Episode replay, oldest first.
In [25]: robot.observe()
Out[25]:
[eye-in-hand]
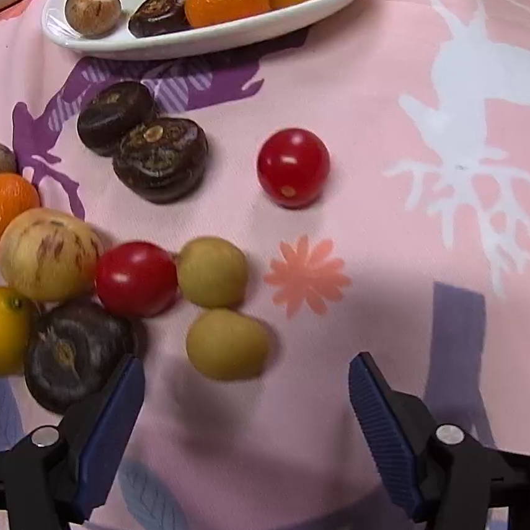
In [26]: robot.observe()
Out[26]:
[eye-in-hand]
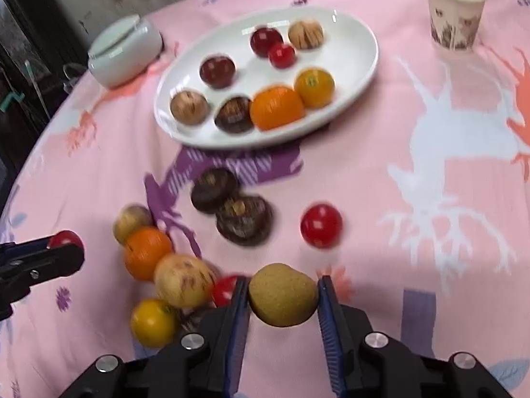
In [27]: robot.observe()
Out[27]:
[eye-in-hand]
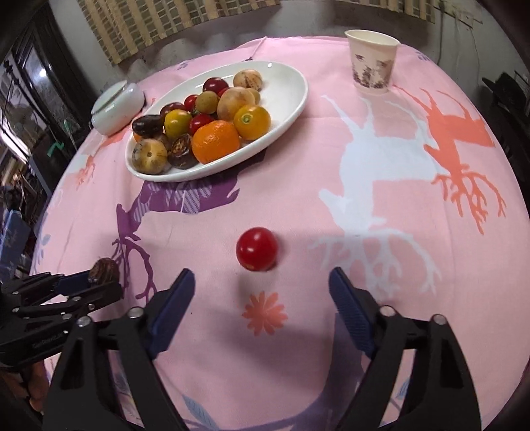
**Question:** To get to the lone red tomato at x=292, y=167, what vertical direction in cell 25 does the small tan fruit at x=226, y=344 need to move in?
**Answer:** up

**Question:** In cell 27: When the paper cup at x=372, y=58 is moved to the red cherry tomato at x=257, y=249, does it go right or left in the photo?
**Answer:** left

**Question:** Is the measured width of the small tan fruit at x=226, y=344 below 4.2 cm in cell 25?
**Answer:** yep

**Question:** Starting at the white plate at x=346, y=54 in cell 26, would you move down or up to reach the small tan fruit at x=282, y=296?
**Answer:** down

